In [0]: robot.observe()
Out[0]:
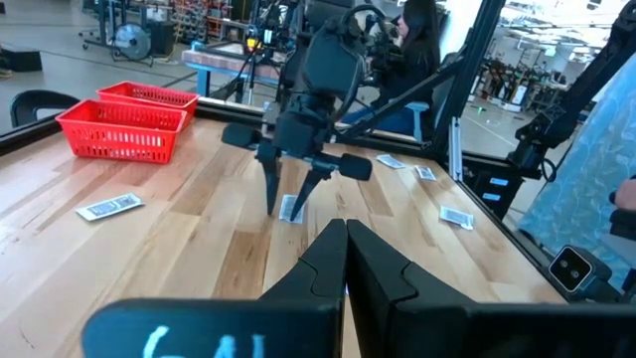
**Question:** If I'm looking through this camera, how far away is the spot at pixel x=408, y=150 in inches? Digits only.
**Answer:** 31.3

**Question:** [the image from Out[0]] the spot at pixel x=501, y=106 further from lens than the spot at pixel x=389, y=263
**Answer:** Yes.

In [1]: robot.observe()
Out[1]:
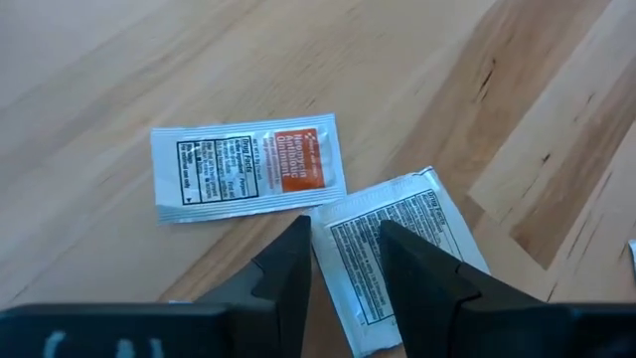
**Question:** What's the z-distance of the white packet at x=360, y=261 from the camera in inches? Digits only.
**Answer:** 4.0

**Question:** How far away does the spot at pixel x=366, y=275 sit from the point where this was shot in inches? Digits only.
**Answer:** 4.0

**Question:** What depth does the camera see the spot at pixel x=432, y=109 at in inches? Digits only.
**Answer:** 4.6

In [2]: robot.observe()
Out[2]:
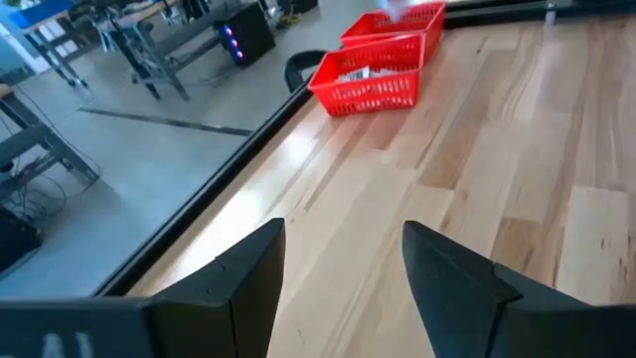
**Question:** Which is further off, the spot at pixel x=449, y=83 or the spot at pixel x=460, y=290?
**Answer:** spot at pixel x=449, y=83

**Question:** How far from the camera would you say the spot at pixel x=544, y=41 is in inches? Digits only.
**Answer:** 17.8

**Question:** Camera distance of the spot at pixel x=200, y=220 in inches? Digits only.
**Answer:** 15.7

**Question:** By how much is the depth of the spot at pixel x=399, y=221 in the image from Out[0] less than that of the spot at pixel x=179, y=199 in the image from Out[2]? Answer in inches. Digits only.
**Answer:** 59.4

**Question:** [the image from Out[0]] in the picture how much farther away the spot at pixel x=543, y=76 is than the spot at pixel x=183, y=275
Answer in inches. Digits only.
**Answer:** 124.5

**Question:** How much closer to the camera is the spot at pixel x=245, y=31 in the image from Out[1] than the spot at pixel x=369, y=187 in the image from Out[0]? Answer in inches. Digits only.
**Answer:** 18.8

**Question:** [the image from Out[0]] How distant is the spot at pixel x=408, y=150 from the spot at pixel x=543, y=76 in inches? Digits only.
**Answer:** 143.0

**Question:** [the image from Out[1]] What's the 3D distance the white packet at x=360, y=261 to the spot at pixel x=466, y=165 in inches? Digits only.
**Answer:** 2.1

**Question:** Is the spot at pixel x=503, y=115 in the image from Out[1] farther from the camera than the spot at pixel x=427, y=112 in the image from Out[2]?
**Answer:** No.

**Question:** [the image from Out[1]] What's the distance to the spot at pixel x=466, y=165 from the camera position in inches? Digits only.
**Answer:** 4.6

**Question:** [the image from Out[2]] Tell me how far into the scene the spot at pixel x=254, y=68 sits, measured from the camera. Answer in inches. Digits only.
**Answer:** 132.3

